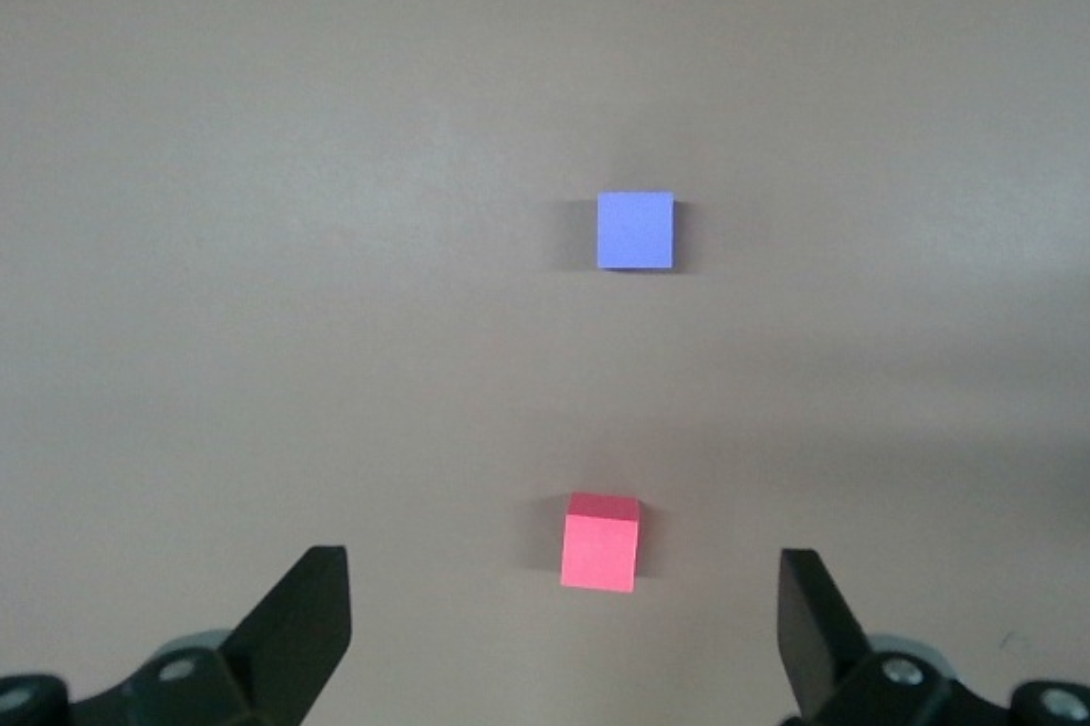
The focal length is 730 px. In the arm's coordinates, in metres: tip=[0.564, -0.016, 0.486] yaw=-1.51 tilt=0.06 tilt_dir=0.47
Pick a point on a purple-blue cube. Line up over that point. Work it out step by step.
Purple-blue cube: at (634, 217)
Spot straight below the gripper: (612, 368)
Gap right in the picture ~ 0.021 m
Gap up in the picture ~ 0.127 m
Picture right, in the arm's axes = (cos(yaw), sin(yaw)) = (cos(-1.51), sin(-1.51)) = (0.061, -0.998)
Picture up, in the arm's axes = (-sin(yaw), cos(yaw)) = (0.998, 0.061)
Move = gap right * picture right + gap up * picture up = 0.021 * (0.061, -0.998) + 0.127 * (0.998, 0.061) = (0.128, -0.013) m
Target = tip + move = (0.564, -0.016) + (0.128, -0.013) = (0.692, -0.029) m
Length of the move = sqrt(0.128**2 + (-0.013)**2) = 0.129 m
Lined up before moving (within 0.02 m)? 0.129 >= 0.02, so no
